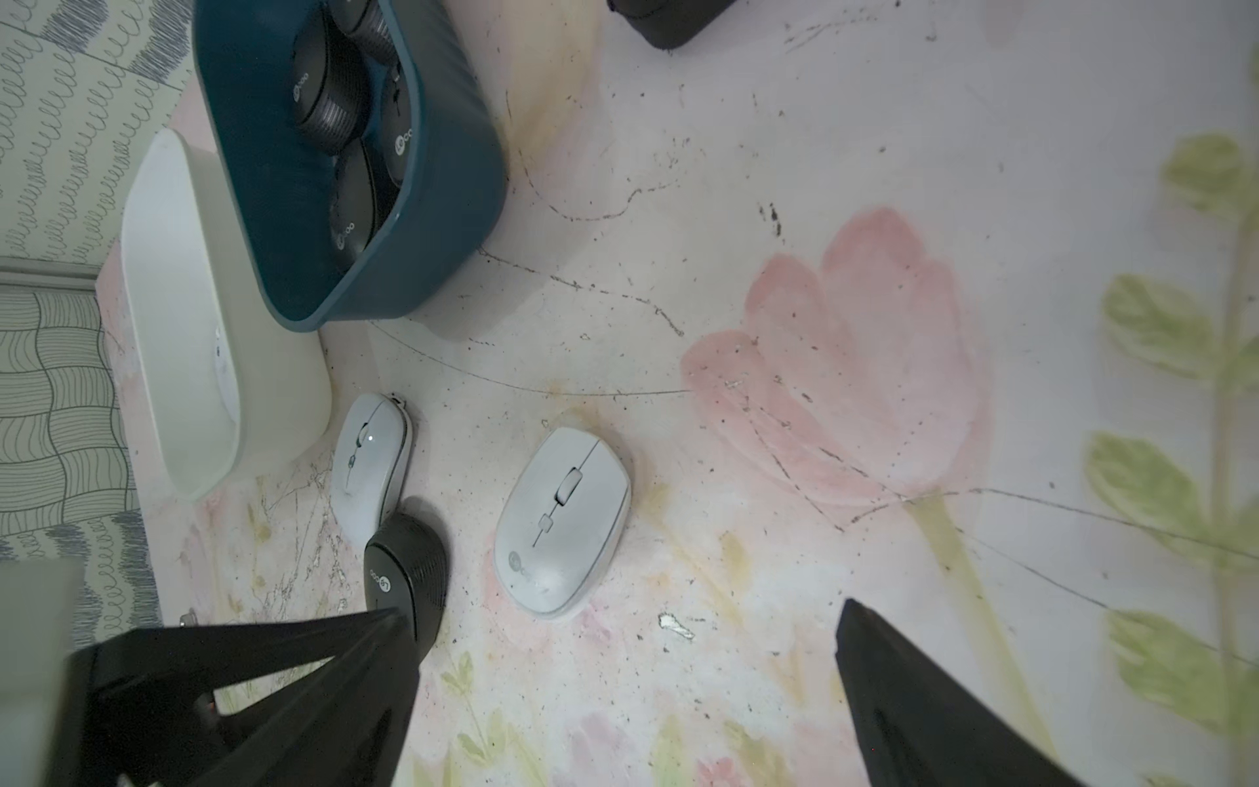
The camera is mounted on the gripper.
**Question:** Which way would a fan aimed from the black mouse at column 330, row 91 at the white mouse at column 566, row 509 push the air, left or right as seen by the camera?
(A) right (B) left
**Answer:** A

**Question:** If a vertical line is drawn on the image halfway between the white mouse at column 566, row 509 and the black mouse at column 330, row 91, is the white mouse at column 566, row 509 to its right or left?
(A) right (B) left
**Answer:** A

